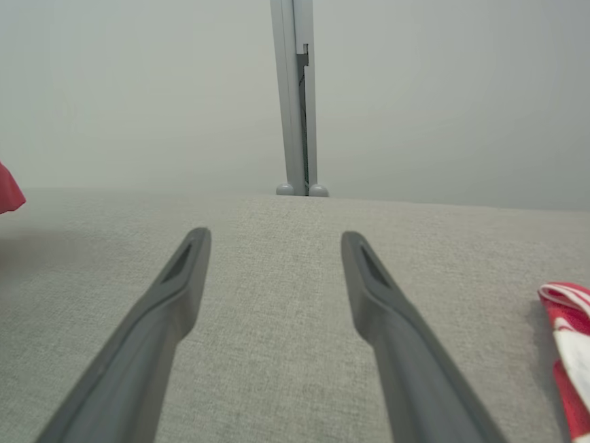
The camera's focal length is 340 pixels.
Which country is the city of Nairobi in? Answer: Kenya
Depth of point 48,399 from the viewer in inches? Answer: 7.1
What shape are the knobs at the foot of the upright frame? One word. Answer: Rounded
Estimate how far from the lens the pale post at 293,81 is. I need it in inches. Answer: 23.5
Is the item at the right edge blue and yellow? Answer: No, the item at the right edge is red and white.
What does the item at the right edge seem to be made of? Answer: It seems to be made of fabric.
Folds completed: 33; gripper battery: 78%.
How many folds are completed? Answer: 33 folds are completed.
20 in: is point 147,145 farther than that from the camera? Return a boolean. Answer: true
